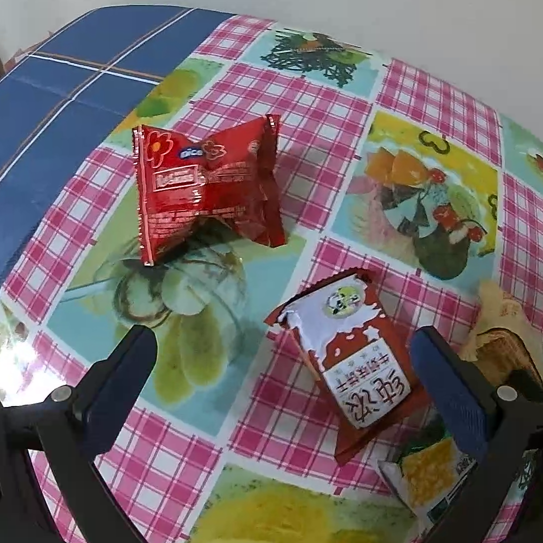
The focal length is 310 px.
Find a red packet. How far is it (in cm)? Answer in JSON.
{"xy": [203, 187], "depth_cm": 12.7}
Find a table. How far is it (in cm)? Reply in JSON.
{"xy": [48, 137], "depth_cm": 18.9}
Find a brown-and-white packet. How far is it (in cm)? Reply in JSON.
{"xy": [353, 362], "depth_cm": 12.0}
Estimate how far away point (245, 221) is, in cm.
14.2
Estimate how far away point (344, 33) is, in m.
0.255
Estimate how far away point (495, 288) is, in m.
0.145
